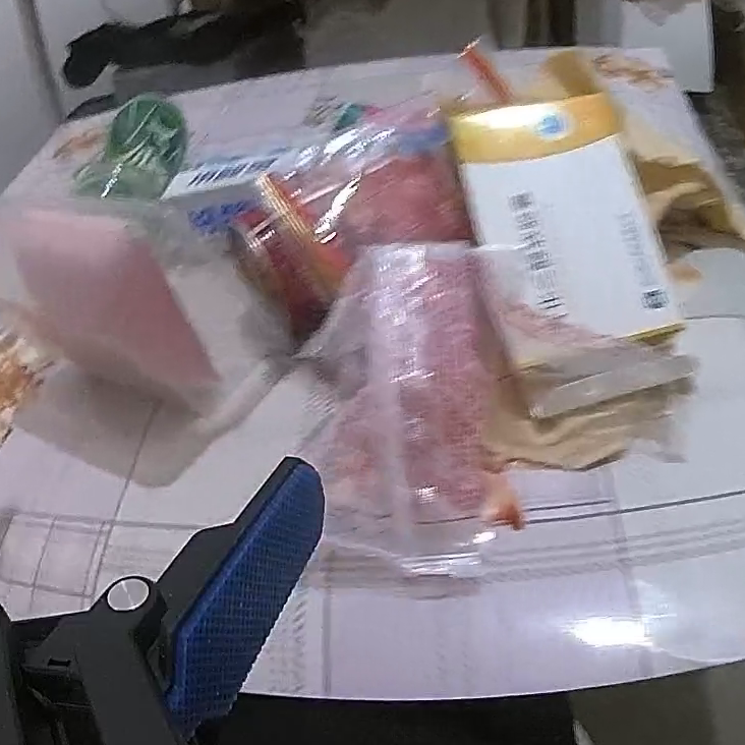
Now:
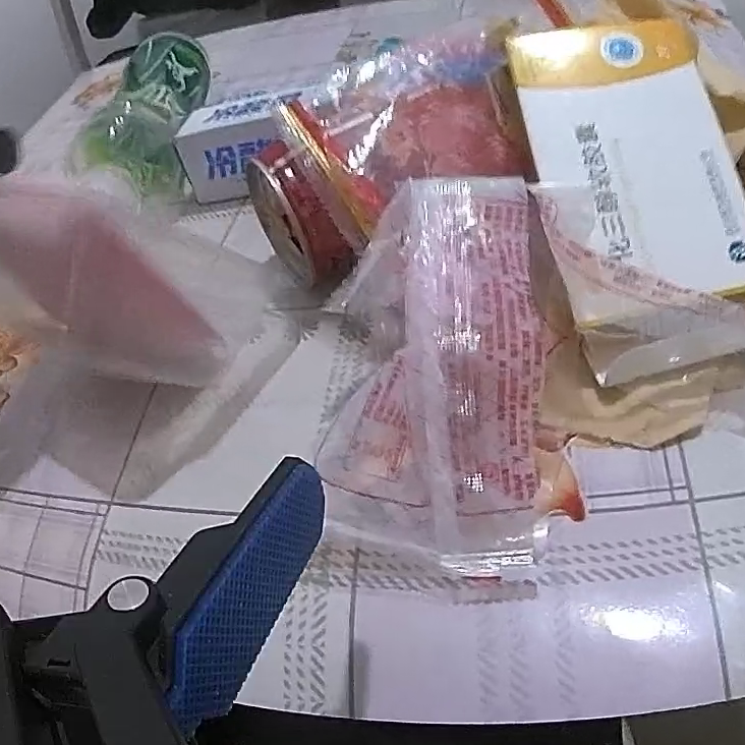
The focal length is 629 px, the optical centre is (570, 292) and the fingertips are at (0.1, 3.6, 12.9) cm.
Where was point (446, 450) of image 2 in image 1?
[404, 469]
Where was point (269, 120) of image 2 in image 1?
[246, 185]
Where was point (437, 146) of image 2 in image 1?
[394, 213]
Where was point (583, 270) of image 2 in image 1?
[516, 321]
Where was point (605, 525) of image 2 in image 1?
[540, 533]
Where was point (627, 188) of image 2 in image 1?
[556, 249]
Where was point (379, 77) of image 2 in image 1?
[344, 151]
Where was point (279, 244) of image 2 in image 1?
[258, 298]
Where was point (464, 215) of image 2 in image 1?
[417, 274]
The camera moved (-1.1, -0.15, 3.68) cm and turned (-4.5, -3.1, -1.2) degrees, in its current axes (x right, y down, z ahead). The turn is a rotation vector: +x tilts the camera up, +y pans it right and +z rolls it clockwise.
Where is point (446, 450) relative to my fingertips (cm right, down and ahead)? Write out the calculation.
Same point in image 1: (404, 469)
Lens distortion: too large to triangulate
Estimated depth ≈ 16.0 cm
Right of the camera ≈ -3.3 cm
Down from the camera ≈ 4.2 cm
Offset = (right, down, depth) − fingertips = (-3.3, 4.2, 16.0) − (0.1, 3.6, 12.9) = (-3.4, 0.6, 3.1) cm
Is that point where the fingertips would close? no
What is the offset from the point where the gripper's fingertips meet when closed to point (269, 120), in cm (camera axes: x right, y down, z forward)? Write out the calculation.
Same point in image 1: (246, 185)
Lens distortion: too large to triangulate
Estimated depth ≈ 28.4 cm
Right of the camera ≈ -15.3 cm
Down from the camera ≈ -8.7 cm
Offset = (right, down, depth) − fingertips = (-15.3, -8.7, 28.4) − (0.1, 3.6, 12.9) = (-15.4, -12.3, 15.5) cm
Is that point where the fingertips would close? no
